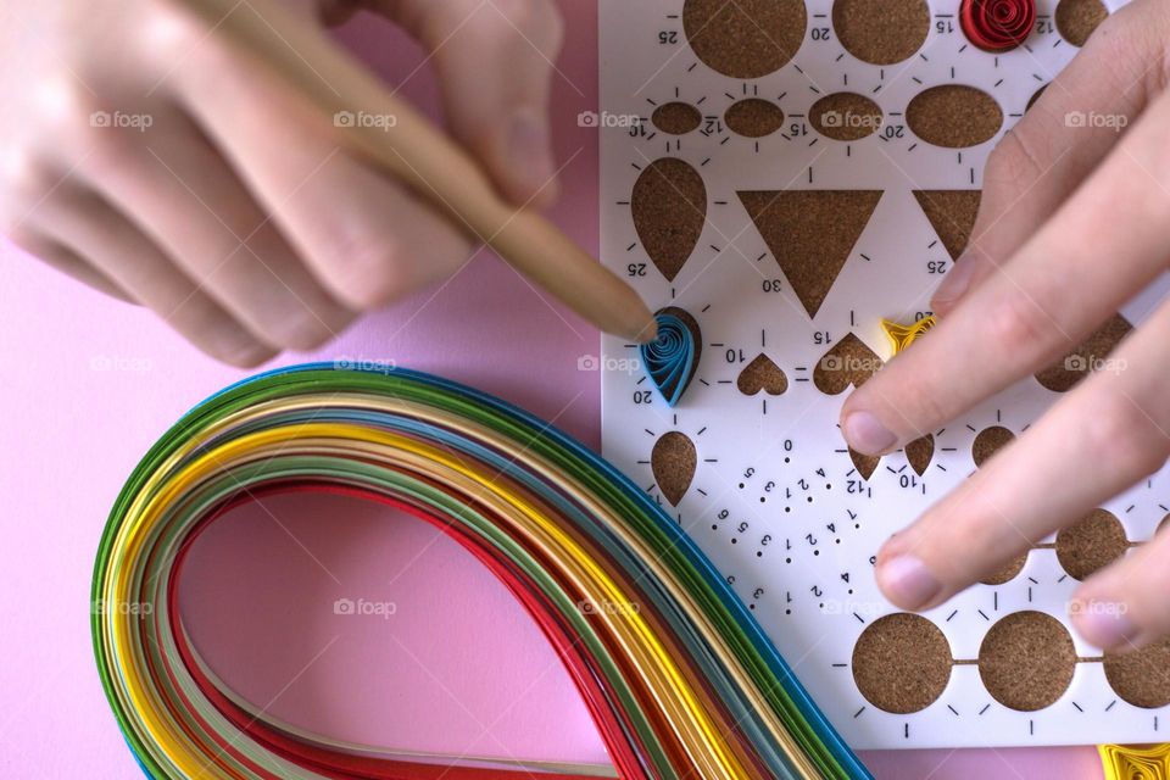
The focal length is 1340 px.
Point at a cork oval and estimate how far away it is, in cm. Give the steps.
Position in the image: (954, 116)
Endpoints: (906, 113), (1002, 118)
Span in the image = √((1002 - 906)² + (118 - 113)²) = 96 px
Real span ≈ 2.0 cm
Distance = focal length · real span / span in the image = 1340 · 2.0 / 96 = 27.9 cm
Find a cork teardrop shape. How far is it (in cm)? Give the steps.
Position in the image: (669, 212)
Endpoints: (669, 157), (669, 280)
Span in the image = 280 - 157 = 123 px
Real span ≈ 2.5 cm
Distance = focal length · real span / span in the image = 1340 · 2.5 / 123 = 27.2 cm
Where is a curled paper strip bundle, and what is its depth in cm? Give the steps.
Position in the image: (673, 354)
Endpoints: (668, 404), (678, 308)
Span in the image = √((678 - 668)² + (404 - 308)²) = 97 px
Real span ≈ 1.9 cm
Distance = focal length · real span / span in the image = 1340 · 1.9 / 97 = 26.2 cm
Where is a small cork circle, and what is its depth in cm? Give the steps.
Position in the image: (902, 663)
Endpoints: (885, 709), (918, 616)
Span in the image = √((918 - 885)² + (709 - 616)²) = 99 px
Real span ≈ 2.0 cm
Distance = focal length · real span / span in the image = 1340 · 2.0 / 99 = 27.1 cm
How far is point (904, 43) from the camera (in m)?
0.275
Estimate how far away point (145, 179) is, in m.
0.211
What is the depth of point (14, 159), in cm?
21.2
